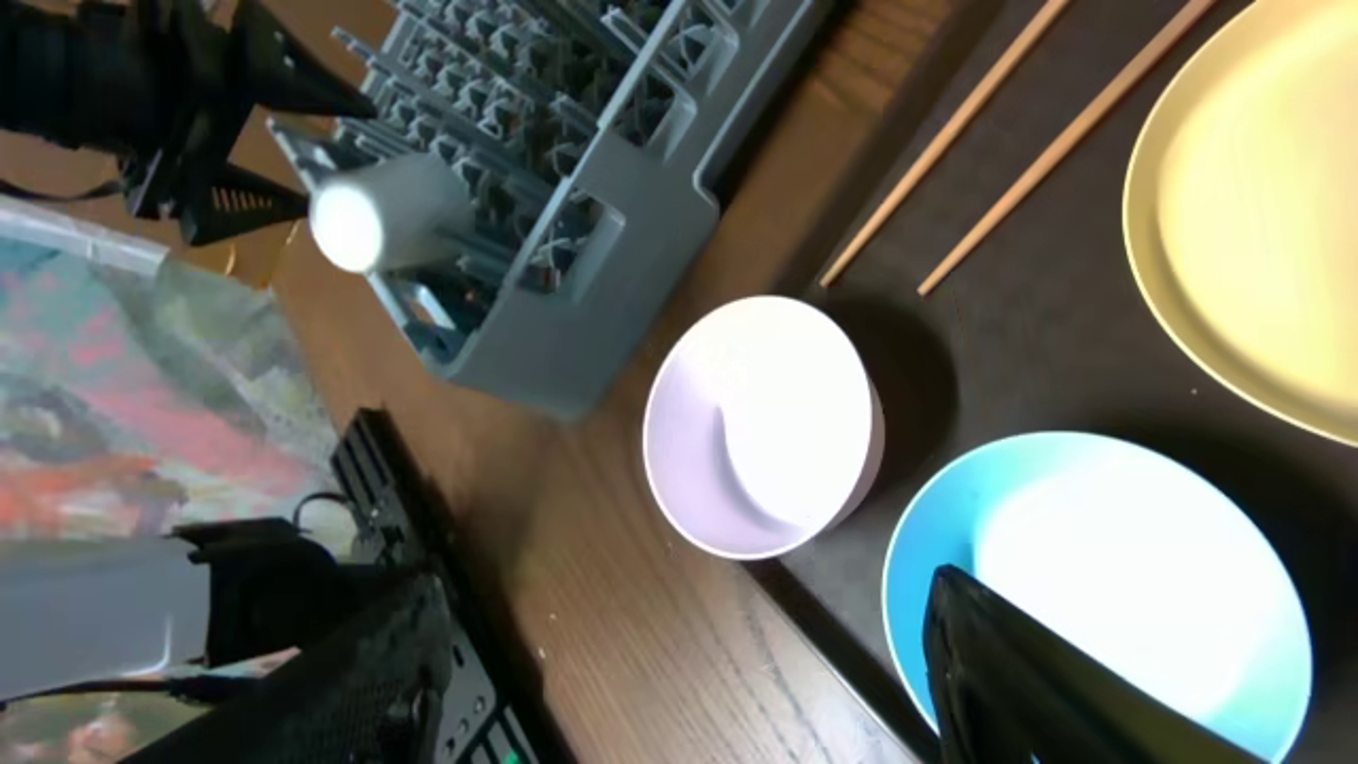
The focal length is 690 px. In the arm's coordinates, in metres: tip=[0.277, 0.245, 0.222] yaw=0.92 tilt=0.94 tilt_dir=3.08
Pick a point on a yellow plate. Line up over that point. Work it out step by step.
Yellow plate: at (1242, 177)
Going straight down, the gripper lands at: (1026, 609)
Offset right in the picture ≈ 0.095 m
Offset up in the picture ≈ 0.154 m
Picture right, in the arm's axes = (cos(yaw), sin(yaw)) = (cos(0.92), sin(0.92)) = (0.606, 0.796)
Picture up, in the arm's axes = (-sin(yaw), cos(yaw)) = (-0.796, 0.606)
Move = offset right × picture right + offset up × picture up = 0.095 × (0.606, 0.796) + 0.154 × (-0.796, 0.606) = (-0.065, 0.169) m
Target = tip + move = (0.277, 0.245) + (-0.065, 0.169) = (0.212, 0.414) m
Length of the move = √((-0.065)² + 0.169²) = 0.181 m
Already lined up (within 0.02 m)? 0.181 ≥ 0.02, so no
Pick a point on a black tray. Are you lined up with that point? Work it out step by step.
Black tray: at (1030, 351)
Going straight down, the gripper lands at: (1026, 609)
Offset right in the picture ≈ 0.015 m
Offset up in the picture ≈ 0.104 m
Picture right, in the arm's axes = (cos(yaw), sin(yaw)) = (cos(0.92), sin(0.92)) = (0.606, 0.796)
Picture up, in the arm's axes = (-sin(yaw), cos(yaw)) = (-0.796, 0.606)
Move = offset right × picture right + offset up × picture up = 0.015 × (0.606, 0.796) + 0.104 × (-0.796, 0.606) = (-0.074, 0.075) m
Target = tip + move = (0.277, 0.245) + (-0.074, 0.075) = (0.203, 0.320) m
Length of the move = √((-0.074)² + 0.075²) = 0.105 m
Lined up (within 0.02 m)? 0.105 ≥ 0.02, so no
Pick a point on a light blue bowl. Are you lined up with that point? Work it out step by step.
Light blue bowl: at (1068, 516)
Going straight down, the gripper lands at: (1026, 609)
Offset right in the picture ≈ 0.020 m
Offset up in the picture ≈ 0.035 m
Picture right, in the arm's axes = (cos(yaw), sin(yaw)) = (cos(0.92), sin(0.92)) = (0.606, 0.796)
Picture up, in the arm's axes = (-sin(yaw), cos(yaw)) = (-0.796, 0.606)
Move = offset right × picture right + offset up × picture up = 0.020 × (0.606, 0.796) + 0.035 × (-0.796, 0.606) = (-0.016, 0.037) m
Target = tip + move = (0.277, 0.245) + (-0.016, 0.037) = (0.261, 0.282) m
Length of the move = √((-0.016)² + 0.037²) = 0.040 m
Lined up (within 0.02 m)? 0.040 ≥ 0.02, so no
